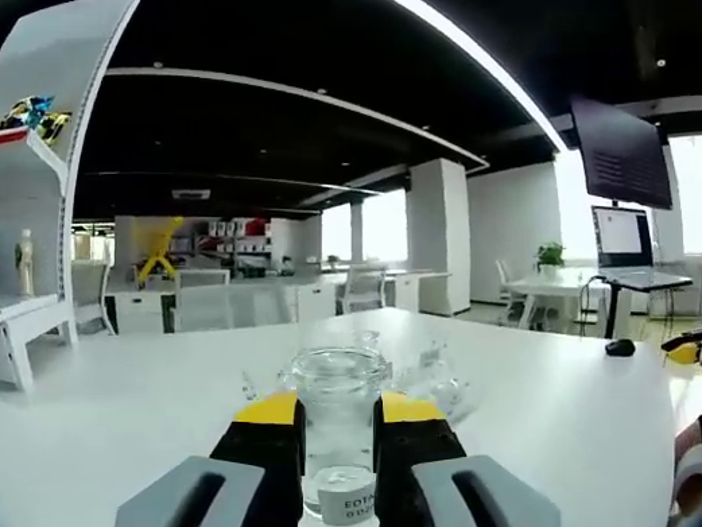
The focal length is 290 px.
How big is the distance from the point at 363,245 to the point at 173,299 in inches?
165.93

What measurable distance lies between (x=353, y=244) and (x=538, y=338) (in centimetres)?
540.7

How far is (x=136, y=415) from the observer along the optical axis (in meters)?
0.326

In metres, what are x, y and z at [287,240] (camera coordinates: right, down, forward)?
(-1.256, -0.452, 5.560)

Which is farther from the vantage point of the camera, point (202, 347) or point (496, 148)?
point (496, 148)

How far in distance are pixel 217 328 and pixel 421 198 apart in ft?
13.931

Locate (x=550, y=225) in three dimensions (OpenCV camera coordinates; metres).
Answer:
(3.461, -0.615, 4.023)

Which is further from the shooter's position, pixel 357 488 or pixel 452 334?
pixel 452 334

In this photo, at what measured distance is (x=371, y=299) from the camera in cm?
287.6

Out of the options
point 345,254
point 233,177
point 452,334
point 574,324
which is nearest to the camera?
point 452,334

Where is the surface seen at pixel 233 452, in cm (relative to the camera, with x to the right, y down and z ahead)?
(-3.2, 5.4, 6.3)

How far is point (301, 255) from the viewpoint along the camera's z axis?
18.939 feet

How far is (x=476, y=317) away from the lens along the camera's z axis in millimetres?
4076

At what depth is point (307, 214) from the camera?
6.032 metres

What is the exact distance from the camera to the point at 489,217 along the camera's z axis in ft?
16.452

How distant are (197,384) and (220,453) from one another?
21.83 inches

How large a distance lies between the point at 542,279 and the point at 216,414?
2.662 m

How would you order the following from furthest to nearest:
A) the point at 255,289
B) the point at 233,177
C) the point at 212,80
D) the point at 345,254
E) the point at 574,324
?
the point at 345,254 > the point at 233,177 > the point at 574,324 > the point at 212,80 > the point at 255,289

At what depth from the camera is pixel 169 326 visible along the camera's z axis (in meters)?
1.933

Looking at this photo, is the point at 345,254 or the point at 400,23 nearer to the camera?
the point at 400,23

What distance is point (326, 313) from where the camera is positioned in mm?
2663

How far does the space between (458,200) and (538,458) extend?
15.399 ft

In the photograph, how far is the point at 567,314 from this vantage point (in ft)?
7.800
